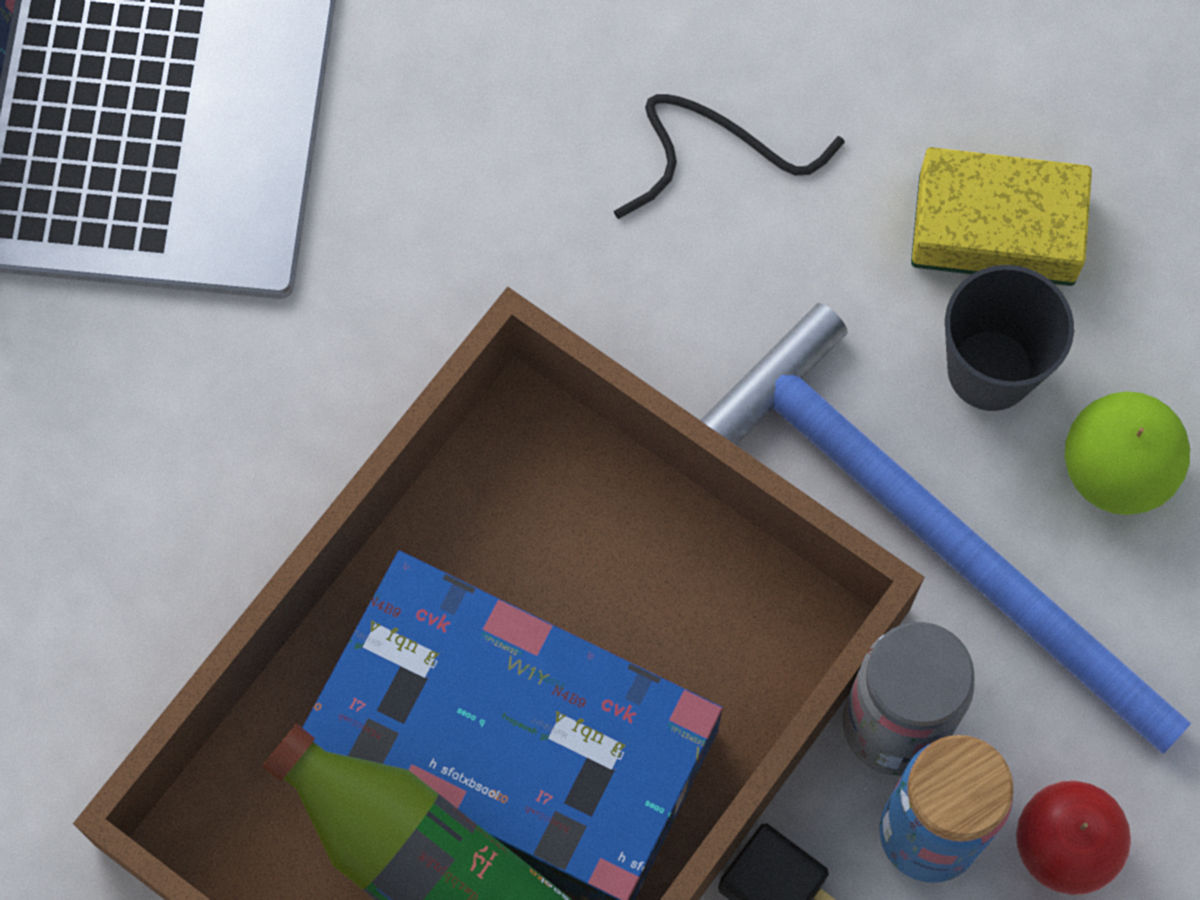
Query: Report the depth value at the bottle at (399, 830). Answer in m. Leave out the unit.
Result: 1.44
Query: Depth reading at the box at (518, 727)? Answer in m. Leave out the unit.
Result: 1.51
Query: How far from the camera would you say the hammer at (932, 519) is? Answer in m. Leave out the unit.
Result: 1.59
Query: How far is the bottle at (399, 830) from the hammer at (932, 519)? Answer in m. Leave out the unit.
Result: 0.38
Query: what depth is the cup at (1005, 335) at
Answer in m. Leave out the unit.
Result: 1.65
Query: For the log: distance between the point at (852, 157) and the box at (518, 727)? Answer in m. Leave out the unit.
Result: 0.44
